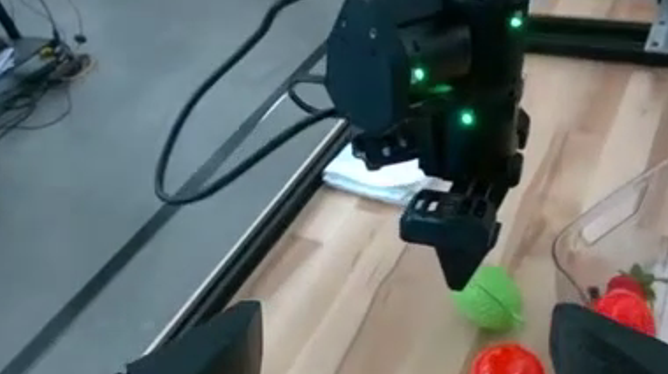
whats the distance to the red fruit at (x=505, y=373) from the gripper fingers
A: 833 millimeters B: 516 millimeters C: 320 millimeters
C
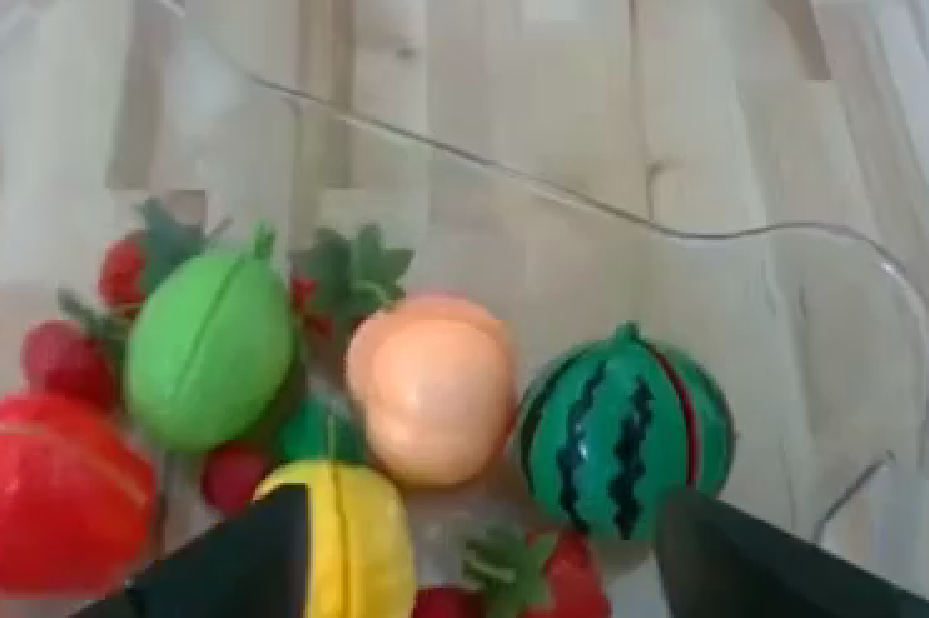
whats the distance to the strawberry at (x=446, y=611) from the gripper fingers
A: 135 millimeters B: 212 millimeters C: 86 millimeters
A
